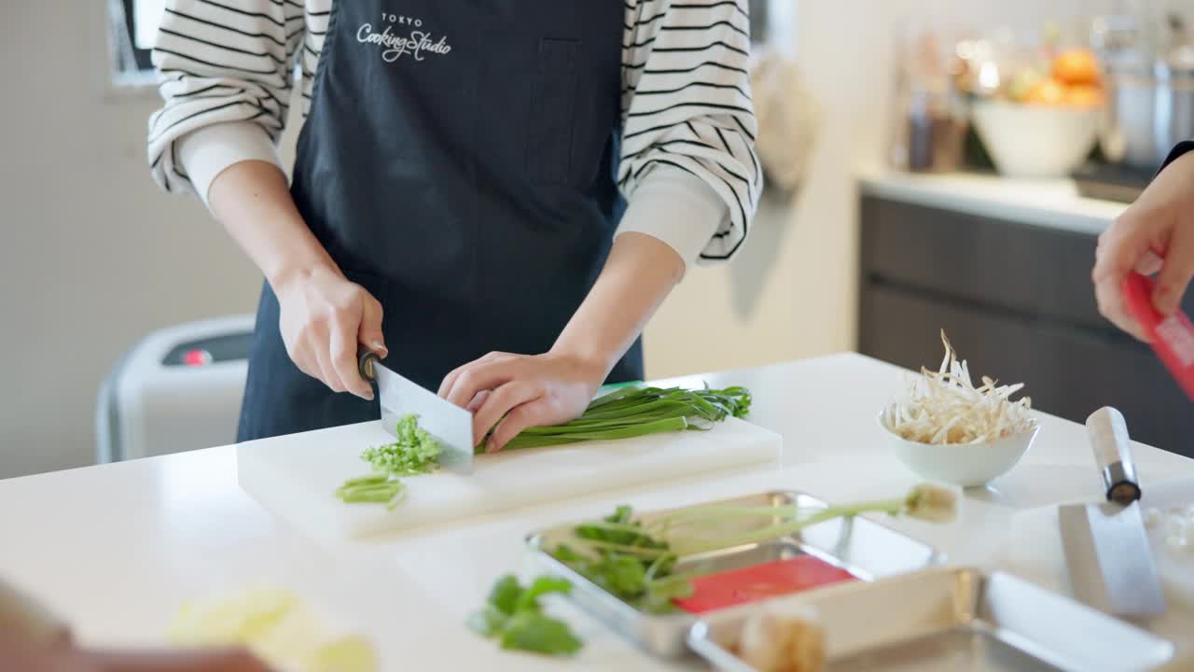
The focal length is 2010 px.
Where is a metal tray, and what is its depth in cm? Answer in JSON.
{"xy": [821, 541], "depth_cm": 142.6}
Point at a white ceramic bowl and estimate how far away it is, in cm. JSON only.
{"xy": [962, 457], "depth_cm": 154.9}
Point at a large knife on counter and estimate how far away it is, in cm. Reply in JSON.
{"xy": [1111, 531], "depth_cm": 140.8}
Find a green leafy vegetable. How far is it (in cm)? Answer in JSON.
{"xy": [702, 531], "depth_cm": 142.6}
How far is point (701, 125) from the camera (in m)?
1.802
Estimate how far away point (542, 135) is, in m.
1.845
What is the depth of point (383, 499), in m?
1.492
